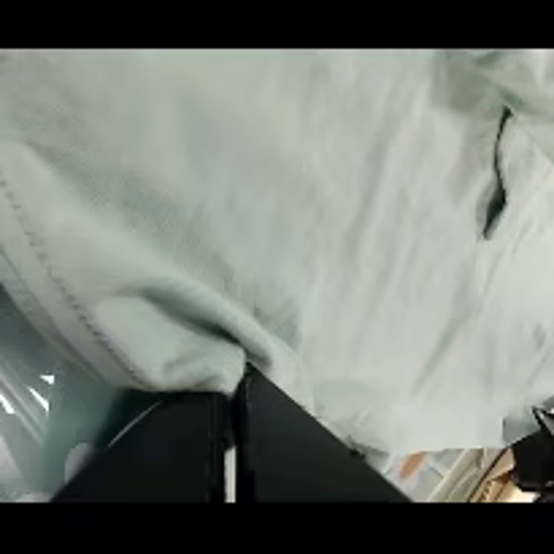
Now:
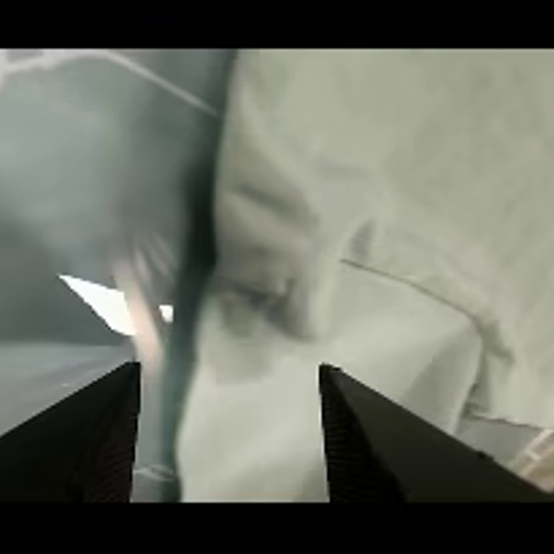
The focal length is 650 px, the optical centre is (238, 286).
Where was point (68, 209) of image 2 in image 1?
out of view
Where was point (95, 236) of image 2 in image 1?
out of view
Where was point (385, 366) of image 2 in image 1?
out of view
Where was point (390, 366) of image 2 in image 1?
out of view
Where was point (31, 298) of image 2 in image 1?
out of view
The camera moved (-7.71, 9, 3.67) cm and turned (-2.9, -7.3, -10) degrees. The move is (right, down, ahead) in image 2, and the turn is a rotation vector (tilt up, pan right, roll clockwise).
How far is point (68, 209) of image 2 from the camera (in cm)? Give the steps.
Match in image 1: out of view, so can't triangulate
Estimated depth ≈ 14.1 cm
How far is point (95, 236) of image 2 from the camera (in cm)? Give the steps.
Match in image 1: out of view, so can't triangulate
Estimated depth ≈ 14.9 cm
